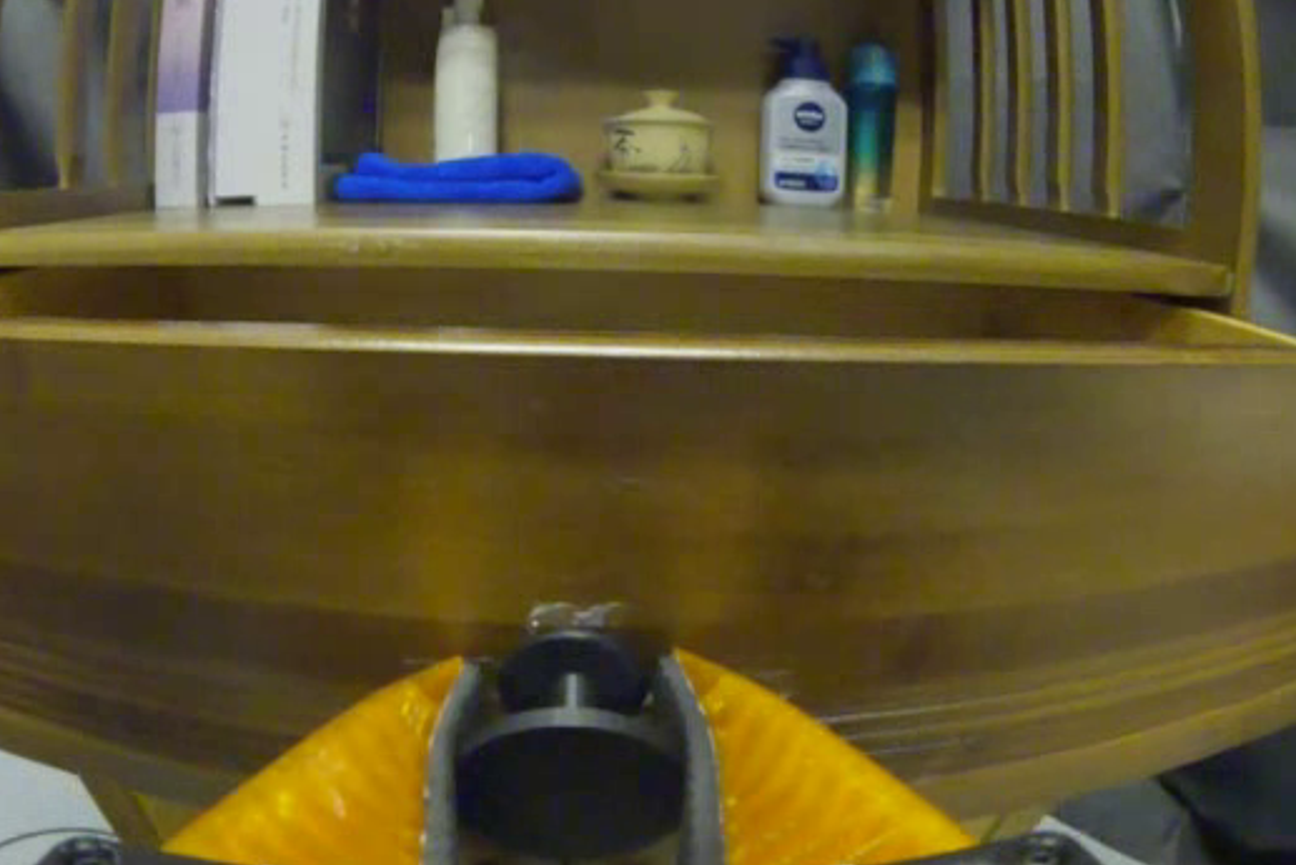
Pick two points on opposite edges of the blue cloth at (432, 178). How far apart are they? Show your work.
True span ≈ 15.8 cm
Endpoints: (337, 178), (577, 178)
Span in pixels = 577 − 337 = 240 px
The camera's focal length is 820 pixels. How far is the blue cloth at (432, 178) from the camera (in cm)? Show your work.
Depth = focal length × true span ÷ span in pixels = 820 × 15.8 ÷ 240 = 54.0 cm
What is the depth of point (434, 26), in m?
0.616
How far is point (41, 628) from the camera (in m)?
0.147
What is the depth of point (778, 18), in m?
0.620
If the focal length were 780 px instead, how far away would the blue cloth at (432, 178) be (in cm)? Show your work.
Depth = focal length × true span ÷ span in pixels = 780 × 15.8 ÷ 240 = 51.4 cm
